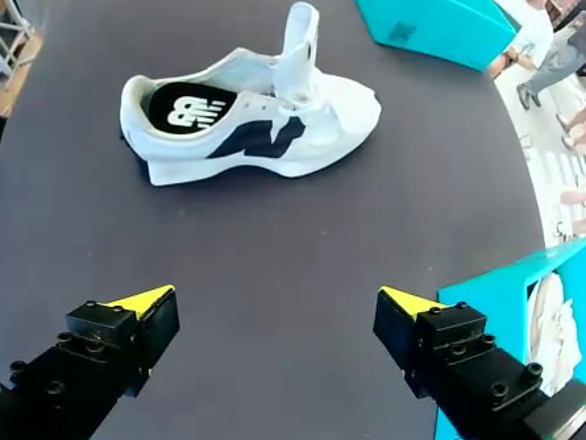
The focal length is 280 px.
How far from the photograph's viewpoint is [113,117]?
0.950 feet

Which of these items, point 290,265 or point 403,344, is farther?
point 290,265

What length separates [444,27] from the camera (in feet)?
1.127

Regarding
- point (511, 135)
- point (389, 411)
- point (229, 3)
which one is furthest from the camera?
point (511, 135)

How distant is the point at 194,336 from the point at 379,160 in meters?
0.306

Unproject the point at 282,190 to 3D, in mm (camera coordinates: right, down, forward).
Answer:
(-12, -33, 311)

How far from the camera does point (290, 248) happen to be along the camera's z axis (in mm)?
299

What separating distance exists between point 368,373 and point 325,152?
26.1 centimetres

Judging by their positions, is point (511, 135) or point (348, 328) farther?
point (511, 135)

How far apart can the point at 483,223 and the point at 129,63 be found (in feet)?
1.944

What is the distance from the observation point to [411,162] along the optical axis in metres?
0.354

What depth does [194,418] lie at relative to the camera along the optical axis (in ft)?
0.780

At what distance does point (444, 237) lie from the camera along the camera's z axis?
0.339m

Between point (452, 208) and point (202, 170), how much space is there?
0.336 meters

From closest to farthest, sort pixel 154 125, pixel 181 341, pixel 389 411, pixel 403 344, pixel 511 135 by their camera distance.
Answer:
pixel 403 344 < pixel 154 125 < pixel 181 341 < pixel 389 411 < pixel 511 135

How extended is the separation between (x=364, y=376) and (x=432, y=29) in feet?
1.766

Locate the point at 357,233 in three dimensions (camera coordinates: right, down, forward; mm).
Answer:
(75, 17, 317)

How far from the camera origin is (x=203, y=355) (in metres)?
0.258

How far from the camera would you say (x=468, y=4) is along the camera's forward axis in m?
0.412

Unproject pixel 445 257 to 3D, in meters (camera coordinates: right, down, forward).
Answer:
(0.207, 0.055, 0.334)

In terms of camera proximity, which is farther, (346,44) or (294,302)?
(346,44)

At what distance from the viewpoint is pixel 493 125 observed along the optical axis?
0.418 m

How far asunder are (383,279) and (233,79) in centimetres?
27.5
